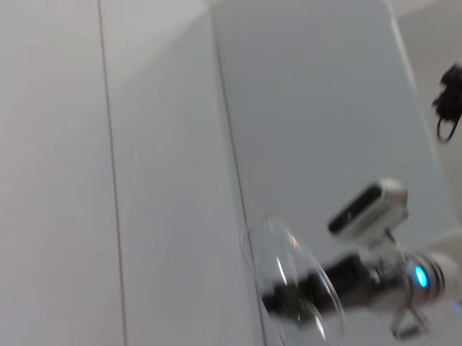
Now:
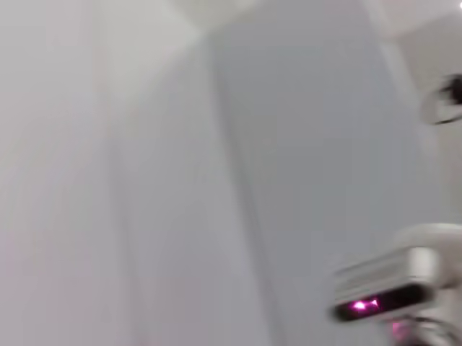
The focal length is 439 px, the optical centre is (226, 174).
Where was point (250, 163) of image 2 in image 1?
[245, 126]
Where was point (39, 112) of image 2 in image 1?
[34, 64]
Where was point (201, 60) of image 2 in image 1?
[199, 19]
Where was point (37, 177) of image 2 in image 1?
[32, 128]
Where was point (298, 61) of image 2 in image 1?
[297, 23]
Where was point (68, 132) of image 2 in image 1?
[62, 85]
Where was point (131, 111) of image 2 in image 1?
[126, 67]
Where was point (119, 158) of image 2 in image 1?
[114, 114]
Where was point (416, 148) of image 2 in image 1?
[410, 113]
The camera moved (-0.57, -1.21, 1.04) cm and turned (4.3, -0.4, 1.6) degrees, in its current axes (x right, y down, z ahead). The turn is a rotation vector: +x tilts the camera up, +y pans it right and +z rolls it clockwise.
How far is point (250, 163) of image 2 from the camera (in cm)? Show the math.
Same point in image 1: (245, 126)
Lens distortion: small
Without the rotation = (245, 126) rotated by (-4.3, 0.4, -1.6) degrees = (247, 159)
Shift in y = 159 − 163 = -4 px, too small to triangulate
Depth ≈ 101.7 cm
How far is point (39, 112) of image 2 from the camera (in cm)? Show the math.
Same point in image 1: (34, 64)
Lens distortion: small
Without the rotation = (34, 64) rotated by (-4.3, 0.4, -1.6) degrees = (38, 104)
Shift in y = 104 − 112 = -8 px, too small to triangulate
Depth ≈ 56.3 cm
